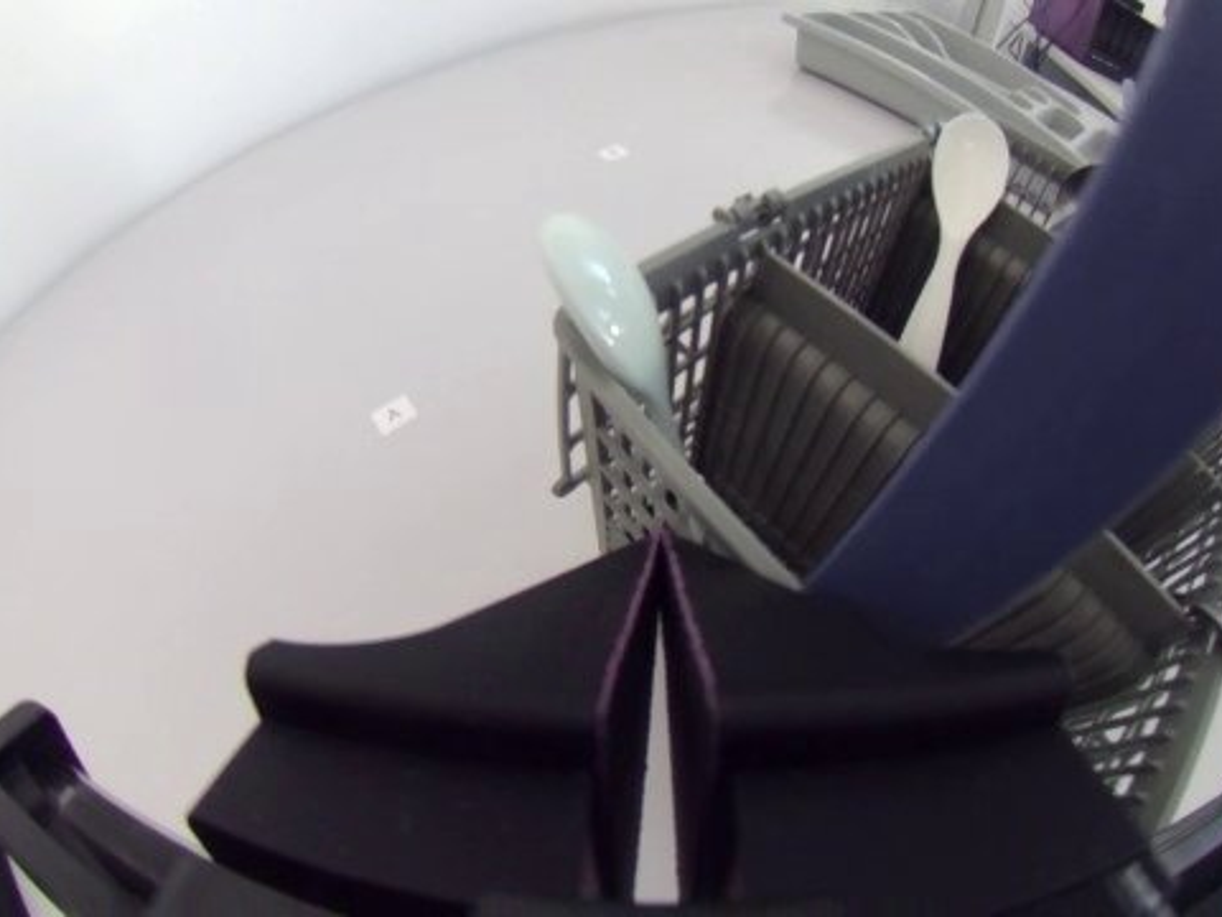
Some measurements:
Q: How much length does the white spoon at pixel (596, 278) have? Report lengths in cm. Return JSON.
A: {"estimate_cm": 3.9}
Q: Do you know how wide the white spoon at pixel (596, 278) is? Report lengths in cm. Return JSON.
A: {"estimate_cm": 1.3}
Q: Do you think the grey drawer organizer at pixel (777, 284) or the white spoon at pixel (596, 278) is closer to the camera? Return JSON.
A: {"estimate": "white spoon"}
